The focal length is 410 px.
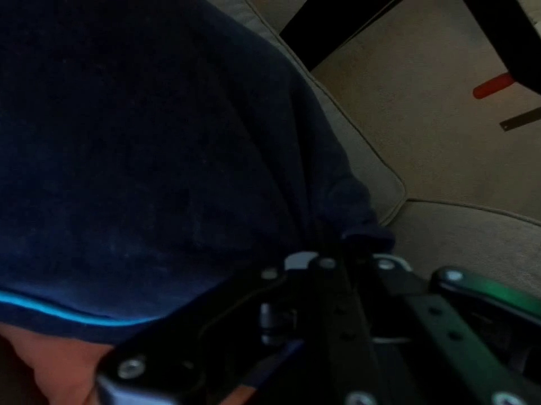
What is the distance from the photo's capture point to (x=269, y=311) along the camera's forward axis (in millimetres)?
117

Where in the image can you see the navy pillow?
(144, 169)

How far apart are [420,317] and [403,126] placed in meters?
1.271

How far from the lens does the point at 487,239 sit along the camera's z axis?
57.3 cm

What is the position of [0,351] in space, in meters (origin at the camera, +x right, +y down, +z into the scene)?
(-0.203, 0.113, 0.304)

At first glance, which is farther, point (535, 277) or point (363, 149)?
point (363, 149)

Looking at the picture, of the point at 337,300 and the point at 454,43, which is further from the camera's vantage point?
the point at 454,43

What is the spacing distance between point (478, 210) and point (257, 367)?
607mm

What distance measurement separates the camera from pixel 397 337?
10.3 cm

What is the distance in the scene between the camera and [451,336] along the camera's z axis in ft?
0.295

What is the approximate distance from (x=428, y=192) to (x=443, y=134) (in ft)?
0.662

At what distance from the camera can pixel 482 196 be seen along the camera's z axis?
1399mm

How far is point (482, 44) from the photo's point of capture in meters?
1.465

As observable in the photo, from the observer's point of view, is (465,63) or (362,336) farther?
(465,63)

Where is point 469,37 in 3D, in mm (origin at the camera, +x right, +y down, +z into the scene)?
(679, -566, 1444)

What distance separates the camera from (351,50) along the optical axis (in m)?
1.240

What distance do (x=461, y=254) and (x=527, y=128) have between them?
121.9cm

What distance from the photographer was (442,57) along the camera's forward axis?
1.382 m
